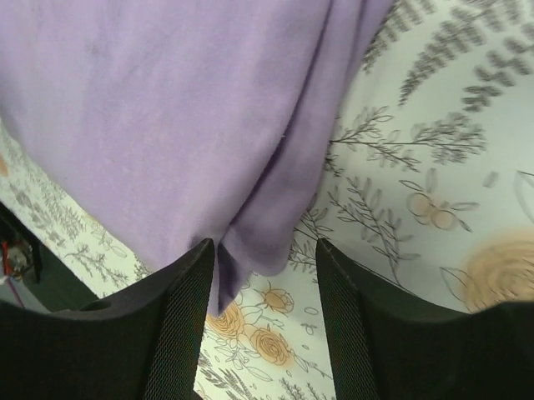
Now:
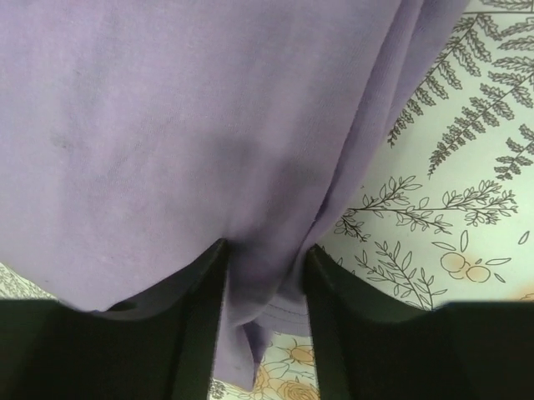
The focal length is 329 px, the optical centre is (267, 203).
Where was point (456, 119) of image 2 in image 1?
[426, 46]
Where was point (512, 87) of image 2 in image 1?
[480, 10]
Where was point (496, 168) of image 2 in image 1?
[463, 99]
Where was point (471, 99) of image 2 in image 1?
[441, 24]
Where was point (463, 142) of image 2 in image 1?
[432, 71]
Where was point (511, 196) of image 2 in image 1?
[478, 131]
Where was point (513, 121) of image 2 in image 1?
[481, 47]
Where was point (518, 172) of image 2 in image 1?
[486, 103]
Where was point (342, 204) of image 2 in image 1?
[310, 123]
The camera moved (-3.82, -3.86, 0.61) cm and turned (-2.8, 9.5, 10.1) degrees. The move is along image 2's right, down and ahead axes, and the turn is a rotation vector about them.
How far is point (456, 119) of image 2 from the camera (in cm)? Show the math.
In image 1: (426, 46)
Lens distortion: small
Without the rotation = (426, 46) rotated by (2.8, -9.5, -10.1) degrees = (337, 15)
Disparity in x = 337 - 456 = -119 px
Pixels from centre = 337 - 267 = 70 px
Depth = (focal length * move right - pixels from centre * move ahead) / disparity = (329 * (-3.82) - 70 * 0.61) / (-119) = (-1256.78 - 42.7) / (-119) = -1299.48 / (-119) = 10.9 cm
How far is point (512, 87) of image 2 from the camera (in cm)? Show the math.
In image 1: (480, 10)
Lens distortion: small
Without the rotation = (480, 10) rotated by (2.8, -9.5, -10.1) degrees = (380, -24)
Disparity in x = 380 - 512 = -132 px
Pixels from centre = 380 - 267 = 113 px
Depth = (focal length * move right - pixels from centre * move ahead) / disparity = (329 * (-3.82) - 113 * 0.61) / (-132) = (-1256.78 - 68.93) / (-132) = -1325.71 / (-132) = 10.0 cm
